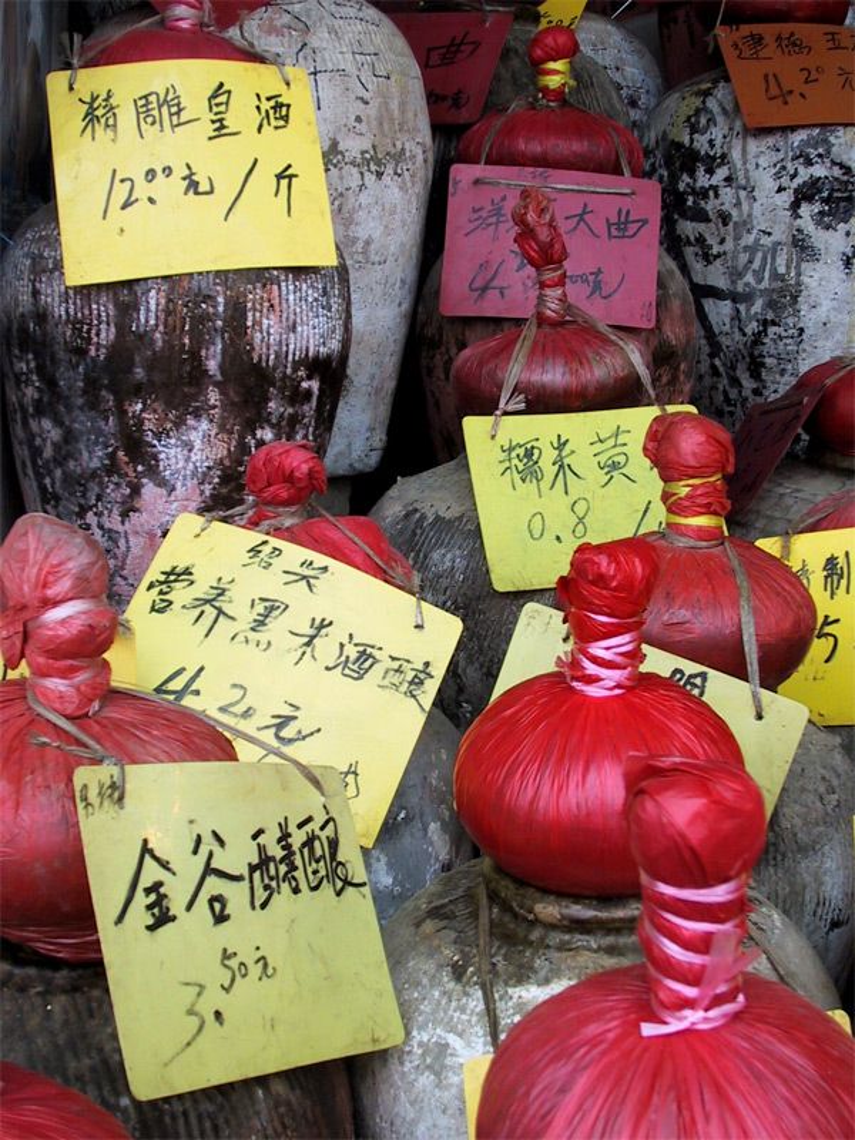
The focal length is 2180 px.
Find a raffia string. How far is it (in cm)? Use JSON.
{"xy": [118, 764], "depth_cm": 136.4}
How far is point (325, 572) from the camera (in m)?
1.715
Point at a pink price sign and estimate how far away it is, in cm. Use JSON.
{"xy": [587, 231], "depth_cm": 236.3}
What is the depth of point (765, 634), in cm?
175.0
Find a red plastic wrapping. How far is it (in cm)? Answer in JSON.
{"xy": [580, 738], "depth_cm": 144.6}
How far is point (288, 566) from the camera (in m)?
1.717
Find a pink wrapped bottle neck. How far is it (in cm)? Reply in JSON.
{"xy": [603, 654], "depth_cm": 147.0}
